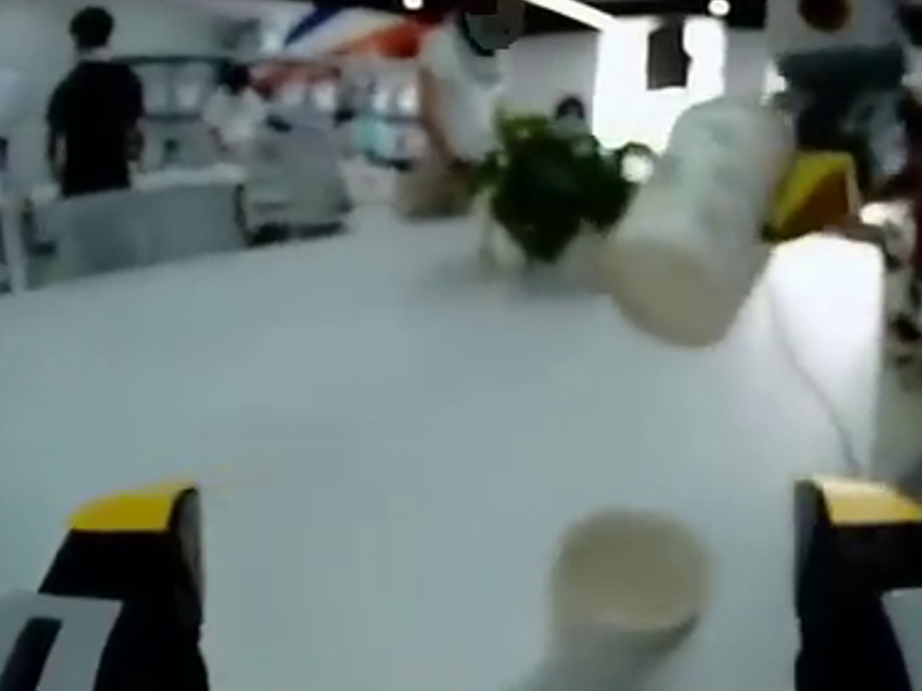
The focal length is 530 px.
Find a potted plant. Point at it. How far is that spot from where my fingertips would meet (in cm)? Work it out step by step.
Where the fingertips would meet: at (474, 471), depth ≈ 12.4 cm
Potted plant: at (554, 185), depth ≈ 86.2 cm
Ahead = object depth - fingertip depth = 86.2 - 12.4 = 73.8 cm
Right of the fingertips ≈ 11.9 cm
Down from the fingertips ≈ -19.0 cm
Distance = √(ahead² + right² + down²) = √(73.8² + 11.9² + (-19.0)²) = 77.1 cm
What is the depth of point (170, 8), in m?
3.83
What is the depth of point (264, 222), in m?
2.66
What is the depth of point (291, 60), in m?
4.79
